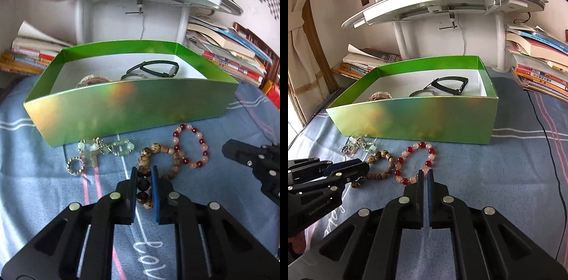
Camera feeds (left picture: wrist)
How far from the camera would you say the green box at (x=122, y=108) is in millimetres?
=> 129 mm
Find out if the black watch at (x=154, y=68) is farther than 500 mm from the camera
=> No
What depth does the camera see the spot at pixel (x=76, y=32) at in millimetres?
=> 272 mm
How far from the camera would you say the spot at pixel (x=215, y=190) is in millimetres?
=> 125 mm
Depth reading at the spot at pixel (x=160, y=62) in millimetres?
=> 242 mm
